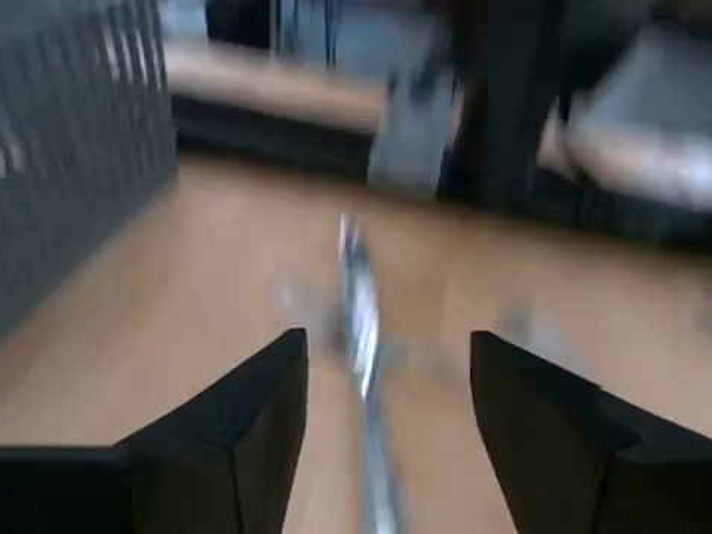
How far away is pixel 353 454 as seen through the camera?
20.6 cm

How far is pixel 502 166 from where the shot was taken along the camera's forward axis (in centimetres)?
30.8

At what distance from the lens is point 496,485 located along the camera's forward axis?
0.203m

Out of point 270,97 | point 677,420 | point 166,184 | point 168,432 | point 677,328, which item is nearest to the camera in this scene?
point 168,432

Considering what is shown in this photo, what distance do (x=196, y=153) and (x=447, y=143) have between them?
0.180 m

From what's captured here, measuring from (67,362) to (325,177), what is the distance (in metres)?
0.196

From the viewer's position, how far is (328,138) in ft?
1.206

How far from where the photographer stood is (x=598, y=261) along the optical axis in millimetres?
312

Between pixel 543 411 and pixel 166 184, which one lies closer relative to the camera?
pixel 543 411

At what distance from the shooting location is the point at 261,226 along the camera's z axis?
0.304 m

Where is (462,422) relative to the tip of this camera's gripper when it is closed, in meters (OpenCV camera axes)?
(0.041, 0.052, 0.113)

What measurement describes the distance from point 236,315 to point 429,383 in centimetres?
10.5

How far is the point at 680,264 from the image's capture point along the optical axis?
0.318 m

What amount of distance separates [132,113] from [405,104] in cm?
20.9

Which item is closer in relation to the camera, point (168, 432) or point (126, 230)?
point (168, 432)

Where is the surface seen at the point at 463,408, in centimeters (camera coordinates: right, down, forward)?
(5.1, 6.7, 22.8)

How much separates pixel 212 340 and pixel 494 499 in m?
0.149

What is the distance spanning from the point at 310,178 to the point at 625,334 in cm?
22.1

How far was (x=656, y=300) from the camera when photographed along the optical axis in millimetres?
292

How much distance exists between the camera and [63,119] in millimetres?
222

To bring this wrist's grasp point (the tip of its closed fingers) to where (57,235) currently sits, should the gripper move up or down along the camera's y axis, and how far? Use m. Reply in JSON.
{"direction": "up", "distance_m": 0.037}

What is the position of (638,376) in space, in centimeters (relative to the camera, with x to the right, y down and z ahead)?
(14.8, 5.7, 25.2)

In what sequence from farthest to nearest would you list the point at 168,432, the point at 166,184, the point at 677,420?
the point at 166,184
the point at 677,420
the point at 168,432

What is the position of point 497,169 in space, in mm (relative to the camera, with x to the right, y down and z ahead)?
(91, -62, 310)

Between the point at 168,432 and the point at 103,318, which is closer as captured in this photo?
the point at 168,432

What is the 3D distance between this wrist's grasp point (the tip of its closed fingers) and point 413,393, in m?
0.129

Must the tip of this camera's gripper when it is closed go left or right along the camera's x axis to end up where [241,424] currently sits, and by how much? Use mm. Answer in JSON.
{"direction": "left", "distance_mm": 24}
